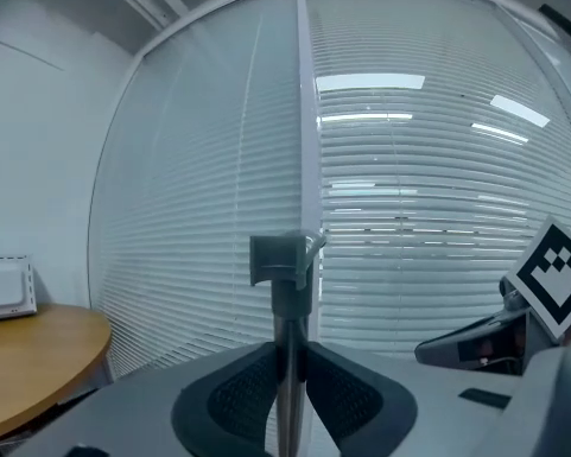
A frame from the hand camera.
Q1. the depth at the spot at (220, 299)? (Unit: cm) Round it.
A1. Looks like 36 cm.

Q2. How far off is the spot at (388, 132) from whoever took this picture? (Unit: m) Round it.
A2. Somewhere near 0.32 m.

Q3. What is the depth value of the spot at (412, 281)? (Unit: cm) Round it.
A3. Its depth is about 26 cm.

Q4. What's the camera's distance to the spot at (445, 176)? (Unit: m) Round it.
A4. Approximately 0.27 m.

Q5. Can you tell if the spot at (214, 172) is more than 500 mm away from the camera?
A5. No.

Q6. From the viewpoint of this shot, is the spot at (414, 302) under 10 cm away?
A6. No.

